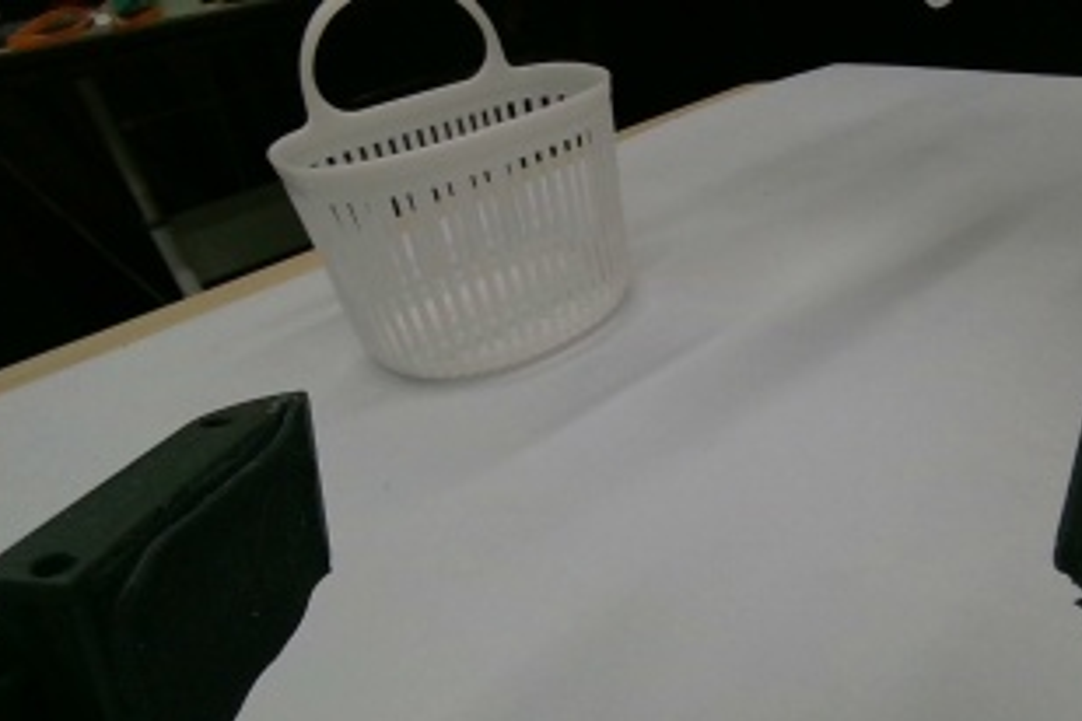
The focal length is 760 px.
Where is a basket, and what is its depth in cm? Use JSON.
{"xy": [449, 183], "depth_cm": 27.0}
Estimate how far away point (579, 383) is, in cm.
30.5
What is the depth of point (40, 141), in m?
1.38
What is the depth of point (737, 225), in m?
0.41
